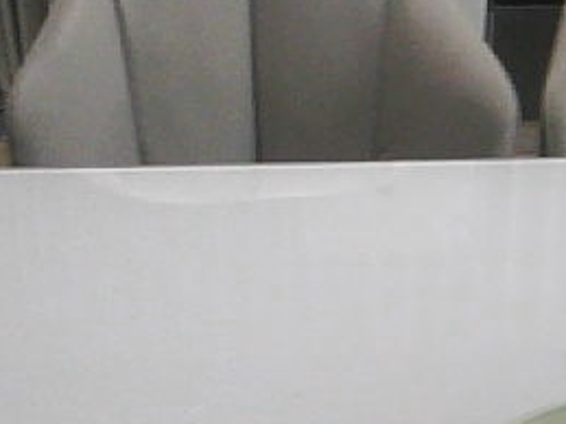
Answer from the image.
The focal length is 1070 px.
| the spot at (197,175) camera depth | 84.9 centimetres |
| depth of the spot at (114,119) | 109.1 centimetres |
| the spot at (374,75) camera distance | 112.8 centimetres |
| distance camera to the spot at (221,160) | 115.8 centimetres |
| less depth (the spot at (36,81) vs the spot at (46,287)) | the spot at (46,287) |
